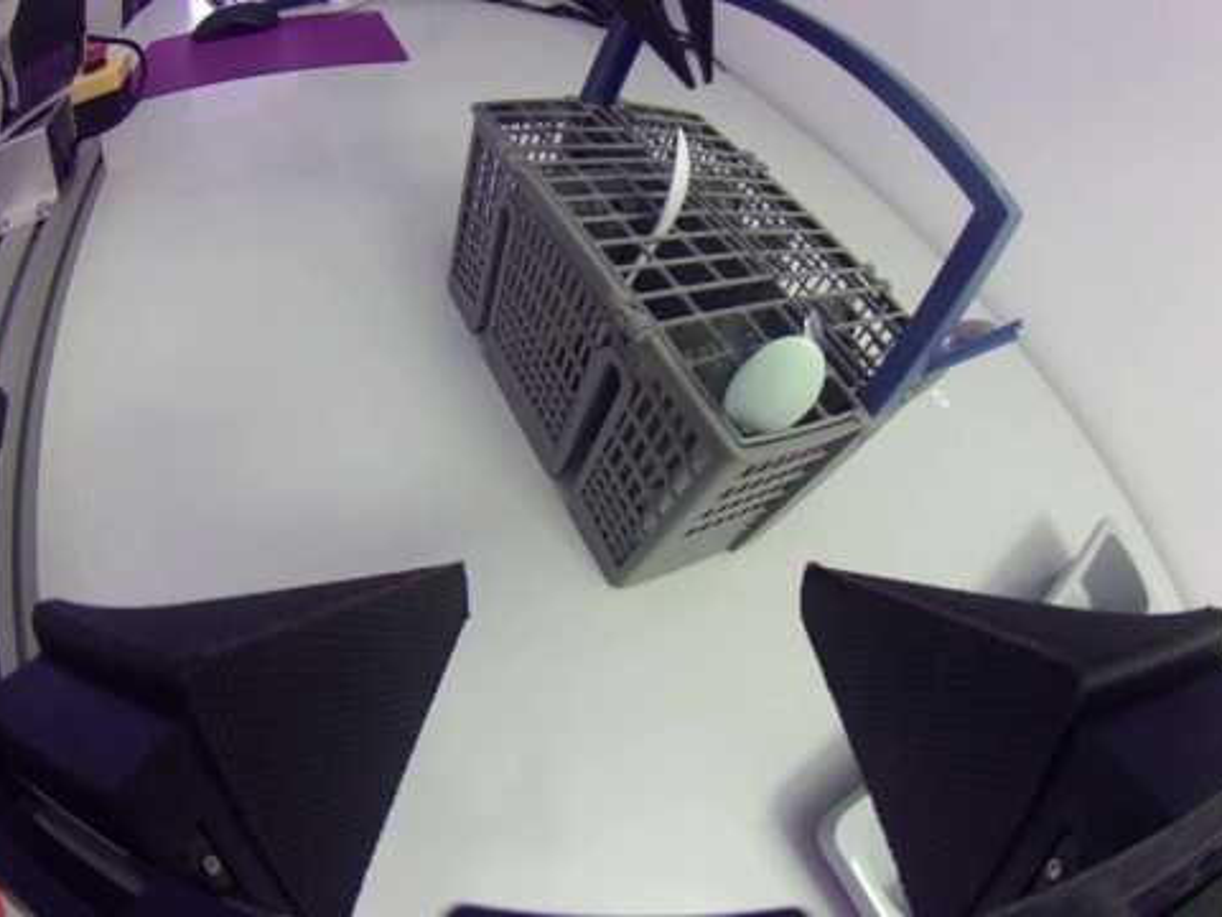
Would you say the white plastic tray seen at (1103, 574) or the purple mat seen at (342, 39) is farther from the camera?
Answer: purple mat
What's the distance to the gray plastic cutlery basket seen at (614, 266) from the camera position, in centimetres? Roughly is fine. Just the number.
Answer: 21
